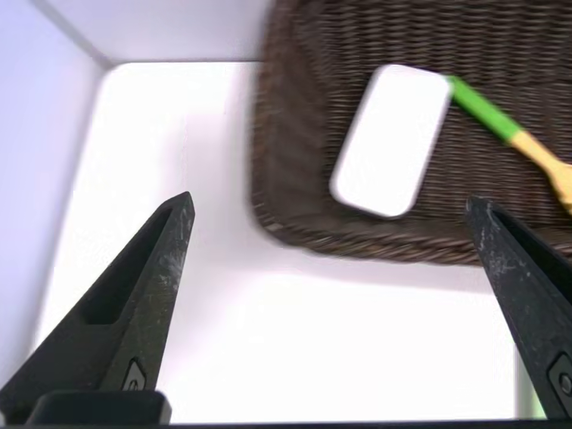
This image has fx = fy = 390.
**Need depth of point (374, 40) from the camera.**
Looks like 30.9 centimeters.

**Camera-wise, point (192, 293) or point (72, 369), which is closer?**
It's point (72, 369).

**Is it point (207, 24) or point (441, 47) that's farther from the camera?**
I think point (207, 24).

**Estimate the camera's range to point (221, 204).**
36.6 centimeters, roughly.

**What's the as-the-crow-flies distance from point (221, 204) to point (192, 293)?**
Around 8.6 centimeters.

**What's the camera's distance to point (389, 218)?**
Around 29.6 centimeters.

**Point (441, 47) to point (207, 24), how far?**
It comes to 20.8 centimeters.

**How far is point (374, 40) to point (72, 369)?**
About 31.4 centimeters.

